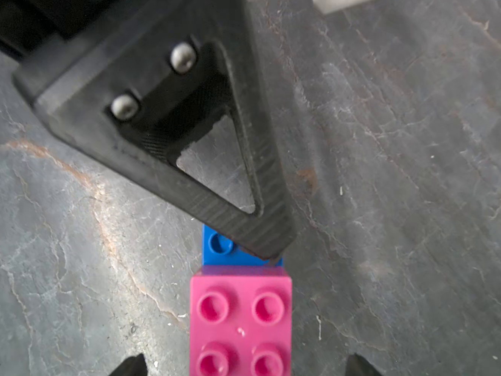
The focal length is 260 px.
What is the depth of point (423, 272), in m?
0.180
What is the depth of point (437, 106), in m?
0.190
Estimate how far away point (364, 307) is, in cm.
17.8
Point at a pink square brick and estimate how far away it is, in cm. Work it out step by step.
Location: (239, 297)
Edge pixels: (190, 325), (291, 326)
Span in the image = √((291 - 190)² + (326 - 325)²) = 101 px
Physical span ≈ 3.1 cm
Distance = focal length × physical span / span in the image = 260 × 3.1 / 101 = 8.0 cm
